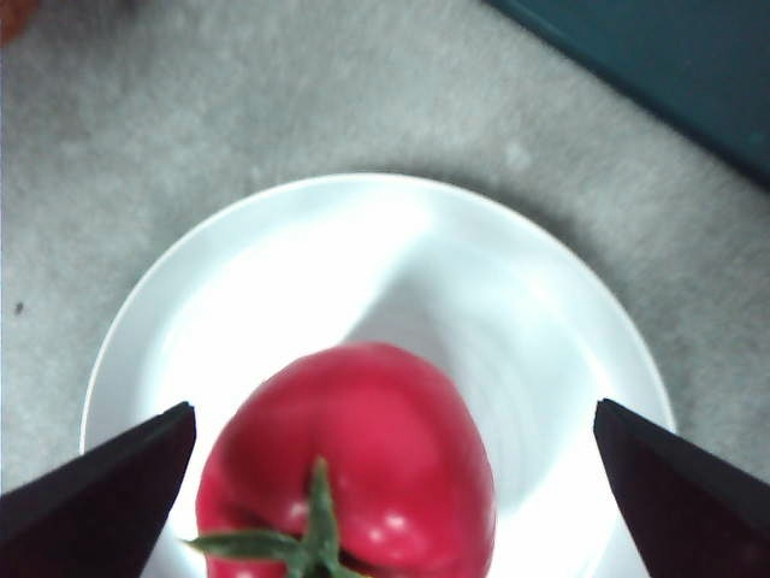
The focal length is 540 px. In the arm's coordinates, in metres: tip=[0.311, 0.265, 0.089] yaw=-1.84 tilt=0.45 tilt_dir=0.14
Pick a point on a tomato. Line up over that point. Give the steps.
Tomato: pixel (367, 408)
Where the gripper would land: (399, 417)
Gap right in the image ≈ -0.005 m
Gap up in the image ≈ 0.004 m
Image right, in the arm's axes = (cos(yaw), sin(yaw)) = (cos(-1.84), sin(-1.84)) = (-0.266, -0.964)
Image up, in the arm's axes = (-sin(yaw), cos(yaw)) = (0.964, -0.266)
Move = gap right · image right + gap up · image up = -0.005 · (-0.266, -0.964) + 0.004 · (0.964, -0.266) = (0.005, 0.004) m
Goal = tip + move = (0.311, 0.265) + (0.005, 0.004) = (0.316, 0.269) m
Length of the move = √(0.005² + 0.004²) = 0.006 m
Lined up before the move (within 0.02 m)? 0.006 < 0.02, so yes
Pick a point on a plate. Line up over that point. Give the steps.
Plate: pixel (421, 265)
Where the gripper would land: (399, 417)
Gap right in the image ≈ -0.002 m
Gap up in the image ≈ 0.040 m
Image right, in the arm's axes = (cos(yaw), sin(yaw)) = (cos(-1.84), sin(-1.84)) = (-0.266, -0.964)
Image up, in the arm's axes = (-sin(yaw), cos(yaw)) = (0.964, -0.266)
Move = gap right · image right + gap up · image up = -0.002 · (-0.266, -0.964) + 0.040 · (0.964, -0.266) = (0.039, -0.009) m
Goal = tip + move = (0.311, 0.265) + (0.039, -0.009) = (0.350, 0.256) m
Length of the move = √(0.039² + (-0.009)²) = 0.040 m
Lined up before the move (within 0.02 m)? 0.040 ≥ 0.02, so no
